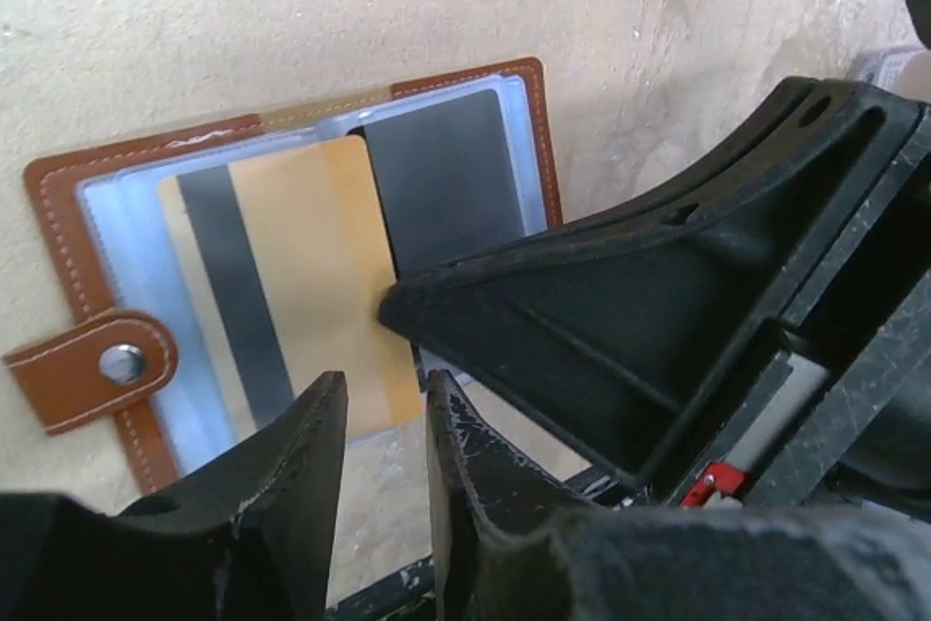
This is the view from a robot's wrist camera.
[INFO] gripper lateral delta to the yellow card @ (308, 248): Left by 2.2 centimeters
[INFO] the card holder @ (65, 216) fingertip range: 8.6 centimeters
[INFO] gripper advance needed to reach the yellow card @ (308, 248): 4.2 centimeters
